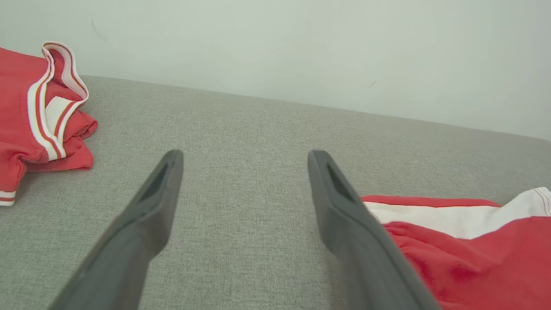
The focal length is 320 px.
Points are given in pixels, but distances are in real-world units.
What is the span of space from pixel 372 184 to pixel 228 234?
0.170 meters

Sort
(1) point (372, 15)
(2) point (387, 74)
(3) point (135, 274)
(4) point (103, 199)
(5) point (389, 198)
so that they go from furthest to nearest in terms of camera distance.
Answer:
(2) point (387, 74), (1) point (372, 15), (5) point (389, 198), (4) point (103, 199), (3) point (135, 274)

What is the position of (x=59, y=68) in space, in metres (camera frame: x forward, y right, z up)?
(0.329, -0.250, 0.100)

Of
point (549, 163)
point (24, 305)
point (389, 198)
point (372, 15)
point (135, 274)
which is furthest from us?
point (372, 15)

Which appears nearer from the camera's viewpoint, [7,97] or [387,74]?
[7,97]

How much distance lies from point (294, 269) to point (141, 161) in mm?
172

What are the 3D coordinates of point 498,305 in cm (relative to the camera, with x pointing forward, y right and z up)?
(26.3, 16.9, -11.5)

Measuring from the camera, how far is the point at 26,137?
0.810ft

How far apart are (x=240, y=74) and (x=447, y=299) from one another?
0.514m

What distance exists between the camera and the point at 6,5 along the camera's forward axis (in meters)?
0.484

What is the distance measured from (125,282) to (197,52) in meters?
0.582

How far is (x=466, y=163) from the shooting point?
0.444 metres

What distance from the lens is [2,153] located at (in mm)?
215

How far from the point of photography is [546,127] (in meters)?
0.826

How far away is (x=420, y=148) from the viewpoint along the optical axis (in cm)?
44.9

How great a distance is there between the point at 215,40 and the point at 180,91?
186 mm

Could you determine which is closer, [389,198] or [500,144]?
[389,198]

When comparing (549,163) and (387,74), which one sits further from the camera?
(387,74)

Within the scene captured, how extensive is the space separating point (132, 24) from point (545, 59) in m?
0.869

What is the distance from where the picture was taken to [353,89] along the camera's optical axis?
0.687 meters

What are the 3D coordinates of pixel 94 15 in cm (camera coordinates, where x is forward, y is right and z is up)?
(51.9, -33.0, 25.4)

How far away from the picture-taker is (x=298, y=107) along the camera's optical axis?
477mm

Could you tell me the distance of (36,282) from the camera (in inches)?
7.64
